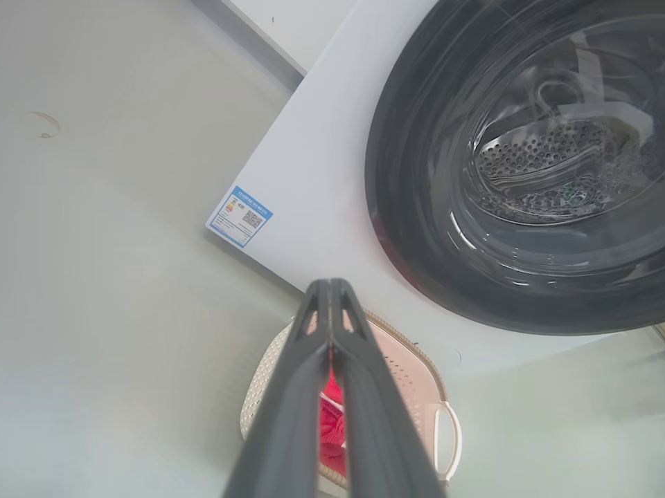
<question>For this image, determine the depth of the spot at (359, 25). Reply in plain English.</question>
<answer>Roughly 0.341 m from the viewpoint.</answer>
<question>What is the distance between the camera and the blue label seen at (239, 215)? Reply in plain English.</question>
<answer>Its depth is about 0.548 m.</answer>
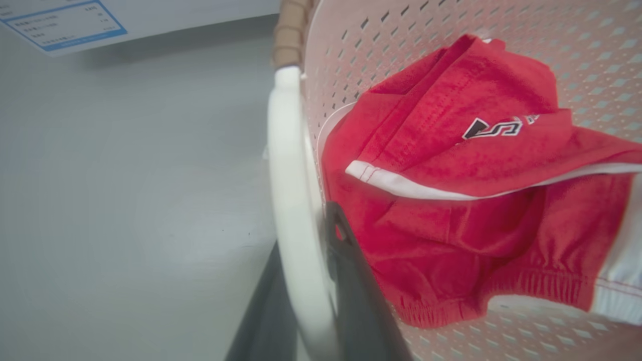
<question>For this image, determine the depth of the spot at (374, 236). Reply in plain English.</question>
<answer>Roughly 0.177 m from the viewpoint.</answer>
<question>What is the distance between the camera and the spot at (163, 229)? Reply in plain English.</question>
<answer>Its depth is about 0.224 m.</answer>
